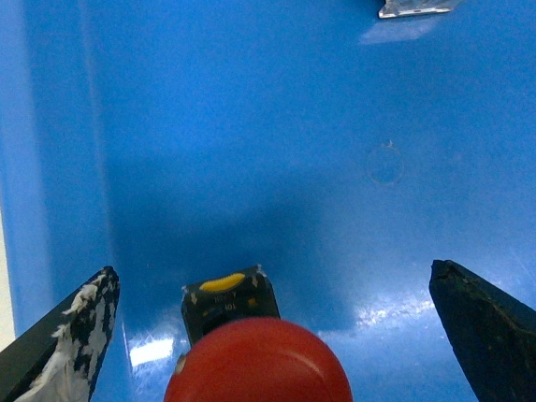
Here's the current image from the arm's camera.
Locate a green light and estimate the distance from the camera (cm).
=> There isn't a green light in this view.
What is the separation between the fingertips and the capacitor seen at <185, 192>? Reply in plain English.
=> I can't see the capacitor here.
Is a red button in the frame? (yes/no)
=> yes
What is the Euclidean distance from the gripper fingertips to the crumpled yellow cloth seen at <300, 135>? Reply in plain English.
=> I don't see any crumpled yellow cloth in this image.
